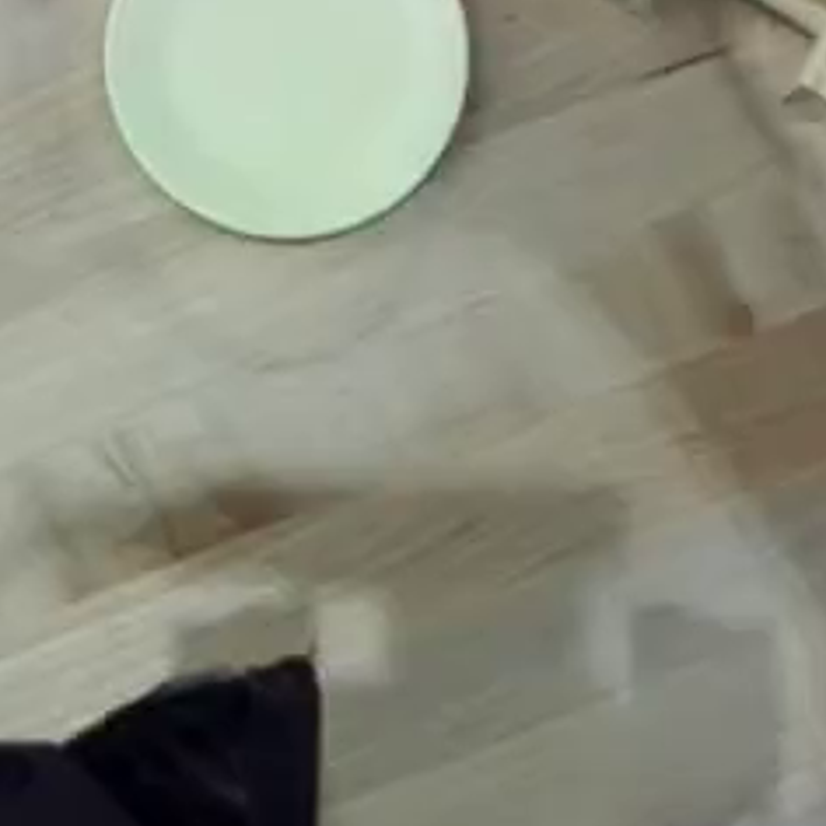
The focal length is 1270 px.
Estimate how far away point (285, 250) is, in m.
0.409
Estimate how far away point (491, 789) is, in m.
0.407
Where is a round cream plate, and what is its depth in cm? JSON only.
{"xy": [285, 57], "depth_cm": 40.6}
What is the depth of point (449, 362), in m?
0.410
